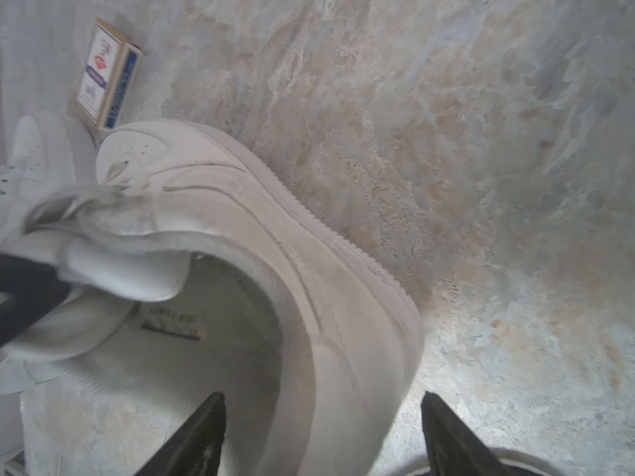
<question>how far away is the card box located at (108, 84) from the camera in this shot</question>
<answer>28.7 centimeters.</answer>
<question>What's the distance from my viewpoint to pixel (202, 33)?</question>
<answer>25.2 centimeters.</answer>
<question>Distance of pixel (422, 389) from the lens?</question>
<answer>16.5 centimeters.</answer>
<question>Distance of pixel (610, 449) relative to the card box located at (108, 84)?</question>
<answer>46.6 centimeters.</answer>
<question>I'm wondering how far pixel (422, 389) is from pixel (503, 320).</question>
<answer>6.3 centimeters.</answer>
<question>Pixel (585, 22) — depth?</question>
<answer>13.6 centimeters.</answer>
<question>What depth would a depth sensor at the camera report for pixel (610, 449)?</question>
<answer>12.6 centimeters.</answer>
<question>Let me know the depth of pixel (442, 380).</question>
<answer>16.1 centimeters.</answer>
